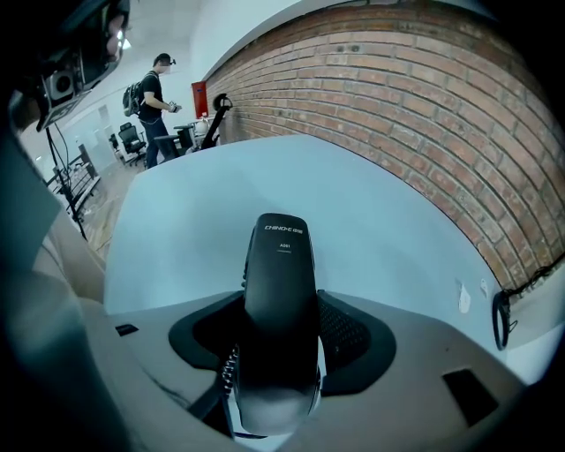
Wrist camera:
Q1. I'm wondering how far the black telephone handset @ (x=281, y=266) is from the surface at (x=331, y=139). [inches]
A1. approximately 26.1 inches

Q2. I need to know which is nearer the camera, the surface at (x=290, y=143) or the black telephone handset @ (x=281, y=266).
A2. the black telephone handset @ (x=281, y=266)

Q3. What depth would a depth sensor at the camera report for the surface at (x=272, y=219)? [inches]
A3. approximately 4.8 inches

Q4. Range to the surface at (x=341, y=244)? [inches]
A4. approximately 7.7 inches

